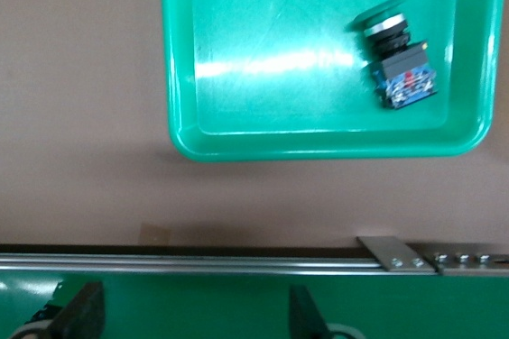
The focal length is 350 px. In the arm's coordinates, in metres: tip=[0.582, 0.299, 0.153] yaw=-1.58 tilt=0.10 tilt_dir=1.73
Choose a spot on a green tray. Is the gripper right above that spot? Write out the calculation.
Green tray: pixel (271, 82)
Spot straight below the gripper: (226, 210)
Offset right in the picture: about 0.040 m
Offset up in the picture: about 0.114 m
Picture right, in the arm's axes = (cos(yaw), sin(yaw)) = (cos(-1.58), sin(-1.58)) = (-0.009, -1.000)
Picture up, in the arm's axes = (-sin(yaw), cos(yaw)) = (1.000, -0.009)
Move = offset right * picture right + offset up * picture up = 0.040 * (-0.009, -1.000) + 0.114 * (1.000, -0.009) = (0.114, -0.041) m
Goal = tip + move = (0.582, 0.299) + (0.114, -0.041) = (0.696, 0.258) m
Distance to move = sqrt(0.114^2 + (-0.041)^2) = 0.121 m
Lined up (within 0.02 m)? 0.121 >= 0.02, so no
